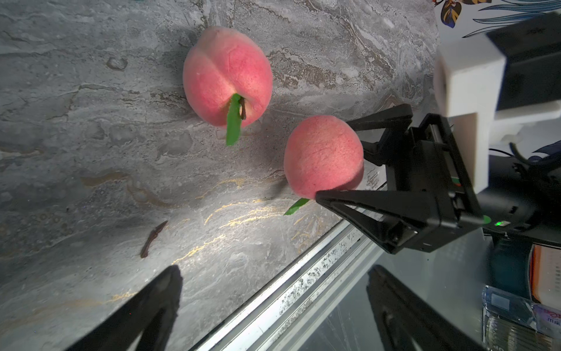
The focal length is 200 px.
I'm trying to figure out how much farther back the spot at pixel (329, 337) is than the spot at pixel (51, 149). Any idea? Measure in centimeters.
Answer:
12.0cm.
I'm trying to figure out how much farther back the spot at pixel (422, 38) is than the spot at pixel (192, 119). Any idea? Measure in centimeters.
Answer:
22.8cm.
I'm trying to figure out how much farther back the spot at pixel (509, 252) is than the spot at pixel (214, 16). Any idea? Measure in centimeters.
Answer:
31.4cm.
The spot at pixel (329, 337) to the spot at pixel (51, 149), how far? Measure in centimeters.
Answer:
35.4cm.
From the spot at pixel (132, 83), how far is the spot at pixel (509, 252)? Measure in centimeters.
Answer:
87.0cm.
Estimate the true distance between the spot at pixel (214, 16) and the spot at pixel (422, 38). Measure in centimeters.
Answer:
45.2cm.
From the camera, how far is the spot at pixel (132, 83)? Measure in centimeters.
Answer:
17.1cm.
